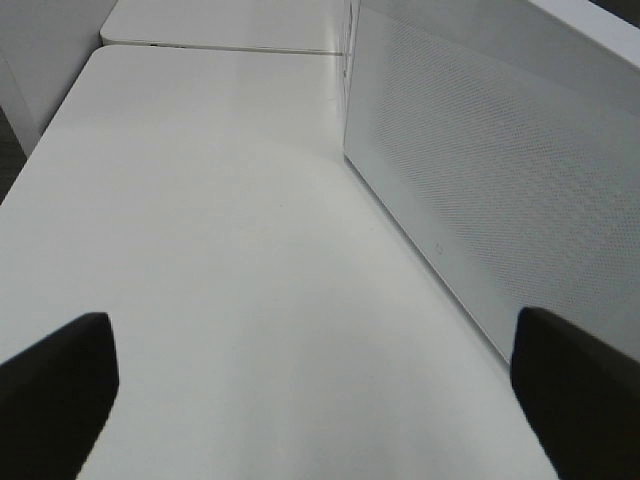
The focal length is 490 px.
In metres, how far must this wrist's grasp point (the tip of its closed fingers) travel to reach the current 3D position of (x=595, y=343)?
0.06

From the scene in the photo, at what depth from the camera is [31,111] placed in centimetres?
53.0

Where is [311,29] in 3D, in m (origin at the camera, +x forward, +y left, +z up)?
(0.699, 0.009, 0.266)

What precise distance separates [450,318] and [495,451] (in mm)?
100

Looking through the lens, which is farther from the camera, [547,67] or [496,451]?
[496,451]

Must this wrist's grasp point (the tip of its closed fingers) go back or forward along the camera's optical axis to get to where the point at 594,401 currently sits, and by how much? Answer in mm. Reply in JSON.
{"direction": "back", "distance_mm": 29}

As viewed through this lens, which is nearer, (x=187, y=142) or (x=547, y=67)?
(x=547, y=67)

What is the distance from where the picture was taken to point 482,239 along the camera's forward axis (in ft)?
1.18

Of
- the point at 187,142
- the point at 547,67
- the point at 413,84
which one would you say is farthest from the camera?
the point at 187,142

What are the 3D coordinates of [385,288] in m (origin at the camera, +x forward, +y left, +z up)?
(0.409, -0.056, -0.058)

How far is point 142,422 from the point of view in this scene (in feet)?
1.08

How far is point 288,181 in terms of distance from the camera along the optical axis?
49.3 cm

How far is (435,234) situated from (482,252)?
5.2 cm

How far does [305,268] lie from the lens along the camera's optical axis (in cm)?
42.0

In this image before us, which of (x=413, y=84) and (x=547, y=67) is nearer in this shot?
(x=547, y=67)

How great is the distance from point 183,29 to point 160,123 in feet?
0.69

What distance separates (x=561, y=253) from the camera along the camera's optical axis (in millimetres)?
294

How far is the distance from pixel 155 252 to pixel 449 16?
295mm

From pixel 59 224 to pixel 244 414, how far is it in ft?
0.81

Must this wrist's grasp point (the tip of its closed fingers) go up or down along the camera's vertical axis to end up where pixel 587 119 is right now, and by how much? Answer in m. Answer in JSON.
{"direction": "up", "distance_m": 0.082}

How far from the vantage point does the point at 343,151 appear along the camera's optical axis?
524mm

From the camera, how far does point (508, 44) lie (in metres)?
0.28

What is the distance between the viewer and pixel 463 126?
34.1cm

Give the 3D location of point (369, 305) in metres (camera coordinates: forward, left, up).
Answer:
(0.397, -0.041, -0.070)

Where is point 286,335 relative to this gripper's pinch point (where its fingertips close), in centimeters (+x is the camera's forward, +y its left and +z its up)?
(25.5, 2.4, -5.8)

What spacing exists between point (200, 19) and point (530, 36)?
1.828 feet

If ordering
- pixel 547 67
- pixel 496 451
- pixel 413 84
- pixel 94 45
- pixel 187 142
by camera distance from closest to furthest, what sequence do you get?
pixel 547 67 → pixel 496 451 → pixel 413 84 → pixel 187 142 → pixel 94 45
